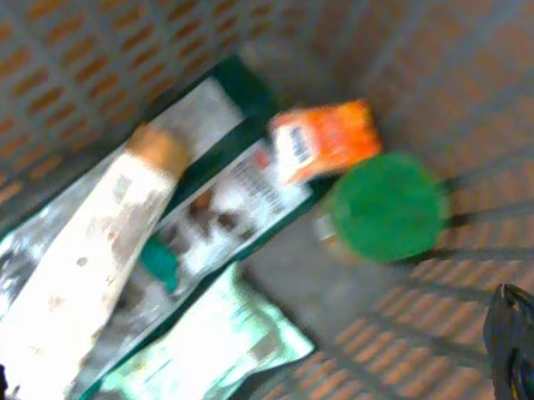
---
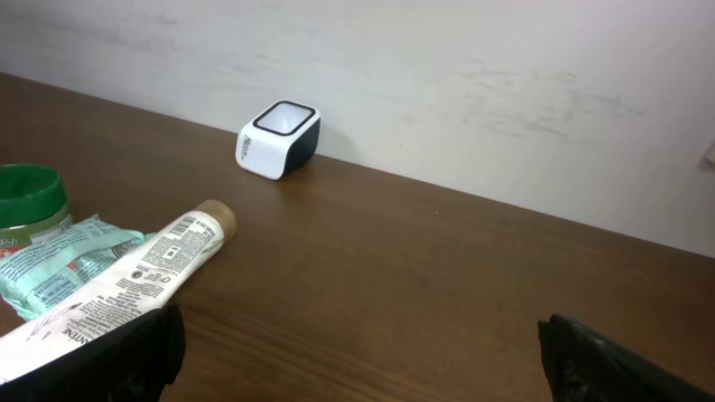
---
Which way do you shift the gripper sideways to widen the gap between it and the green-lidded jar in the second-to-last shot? left
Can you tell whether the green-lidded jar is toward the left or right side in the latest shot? left
